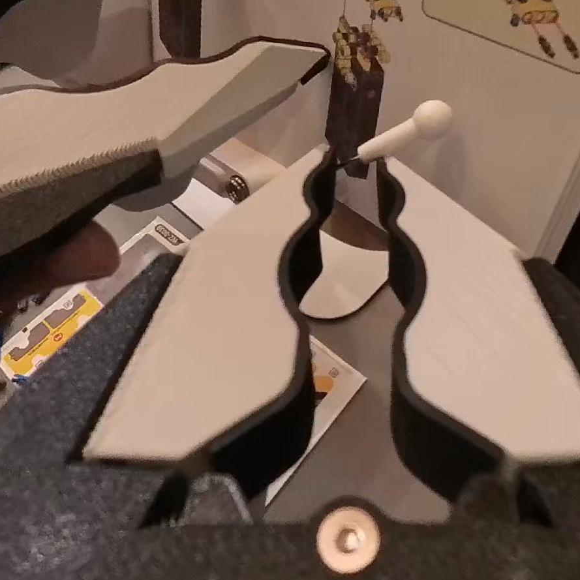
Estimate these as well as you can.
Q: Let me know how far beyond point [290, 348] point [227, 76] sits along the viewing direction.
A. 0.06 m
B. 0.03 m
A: A
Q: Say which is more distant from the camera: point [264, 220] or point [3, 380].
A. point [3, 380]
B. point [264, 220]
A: A
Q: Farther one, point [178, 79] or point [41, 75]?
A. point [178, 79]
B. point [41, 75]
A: B
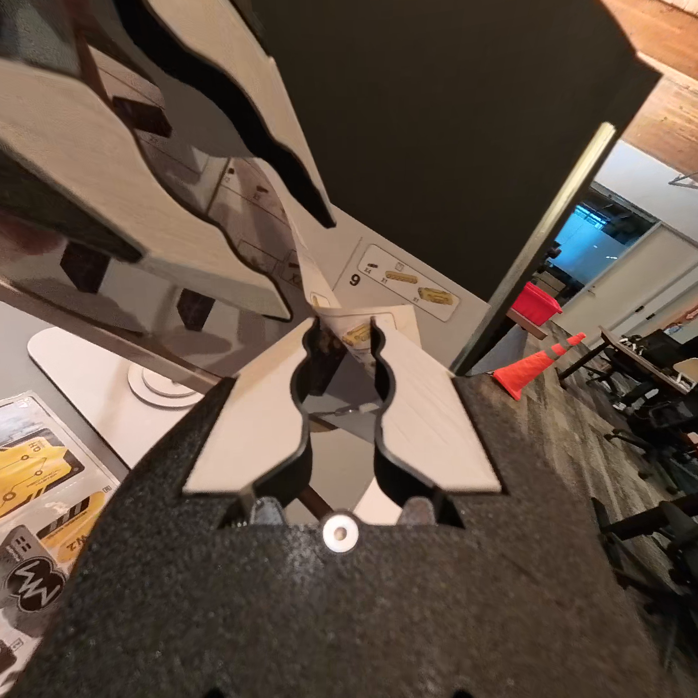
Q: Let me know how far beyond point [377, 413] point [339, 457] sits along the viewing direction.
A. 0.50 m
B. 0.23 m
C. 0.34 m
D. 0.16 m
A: D
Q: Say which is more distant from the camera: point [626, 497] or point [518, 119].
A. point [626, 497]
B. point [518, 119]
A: A
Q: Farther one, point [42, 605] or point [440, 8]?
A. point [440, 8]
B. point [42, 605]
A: B
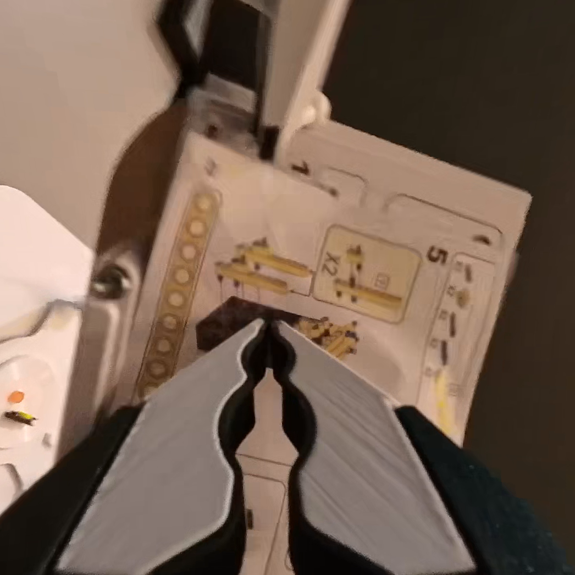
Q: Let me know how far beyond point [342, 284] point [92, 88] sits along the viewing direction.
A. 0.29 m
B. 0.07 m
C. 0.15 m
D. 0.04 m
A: C
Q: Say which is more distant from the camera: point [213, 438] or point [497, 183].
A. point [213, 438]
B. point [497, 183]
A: B
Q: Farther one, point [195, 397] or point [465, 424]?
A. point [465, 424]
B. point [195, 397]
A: A
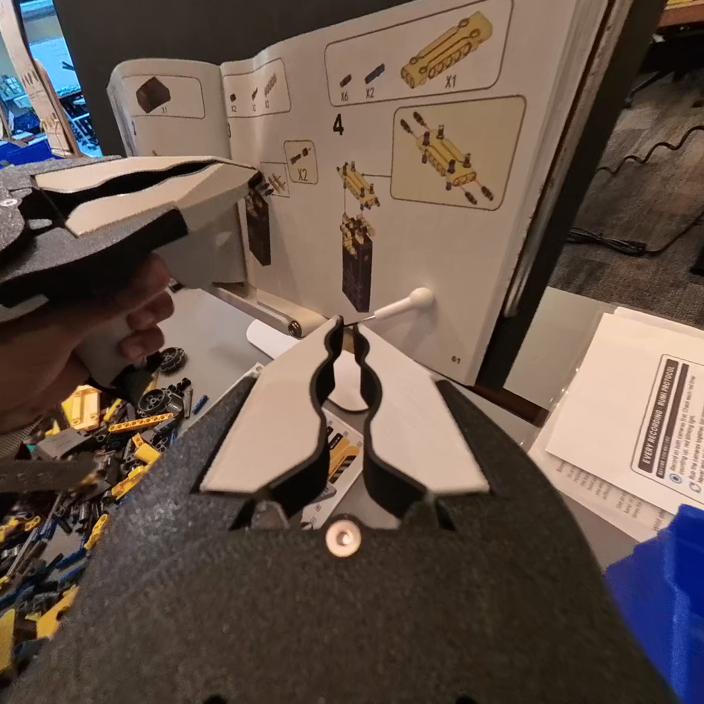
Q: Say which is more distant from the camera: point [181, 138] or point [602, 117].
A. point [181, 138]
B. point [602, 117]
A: A
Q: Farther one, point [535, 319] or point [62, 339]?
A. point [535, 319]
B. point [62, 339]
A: A
